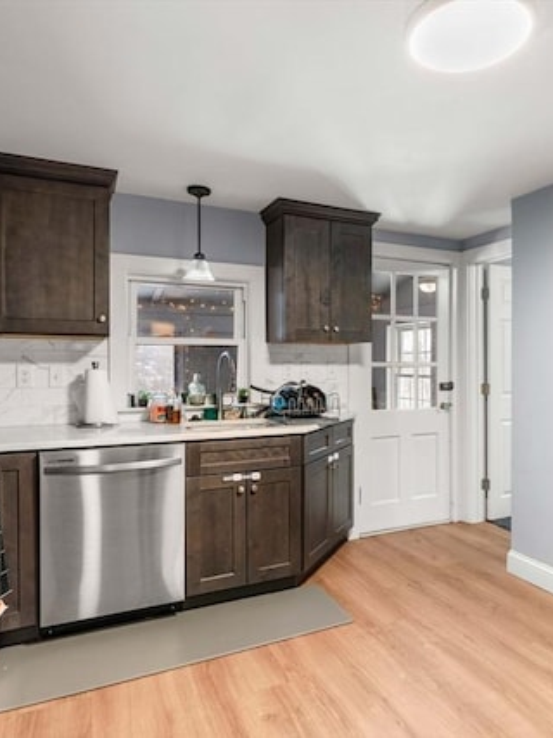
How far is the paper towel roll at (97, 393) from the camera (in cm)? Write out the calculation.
Edges: (97, 361), (97, 427)
True span ~ 36.8 cm
Span in the image = 427 - 361 = 66 px
Focal length ~ 530 px
Distance from the camera = focal length * true span / span in the image = 530 * 36.8 / 66 = 295.5 cm
